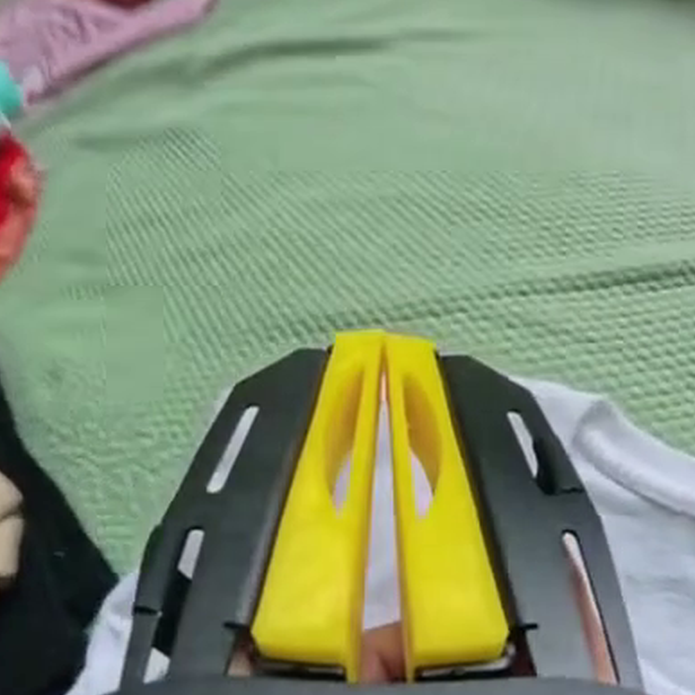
- Find the depth of the spot at pixel column 105, row 600. I need it in cm. Tell me briefly.
- Estimated at 22.4 cm.
- Straight-line distance, the spot at pixel column 105, row 600 to the spot at pixel column 299, row 67? I need it in cm. Tell me briefly.
- Estimated: 48.3 cm.
- I'm trying to figure out how much farther back the spot at pixel column 74, row 90 is than the spot at pixel column 185, row 401. Any idea? I need it in cm. Tell me briefly.
- 30.5 cm farther.
- Roughly how far is the spot at pixel column 185, row 401 from the spot at pixel column 146, row 385 in the actual scene? I need it in cm. Tell me briefly.
- approx 3.8 cm
- What's the camera depth reading for the spot at pixel column 629, row 38? I need it in cm. Tell me briefly.
- Estimated at 39.4 cm.
- So how far away from us is the spot at pixel column 299, row 67 in this picture? I need it in cm. Tell me briefly.
- 46.6 cm from the camera.
- Say the depth of the spot at pixel column 22, row 221. I need it in cm. Tell me briefly.
- Depth: 47.7 cm.
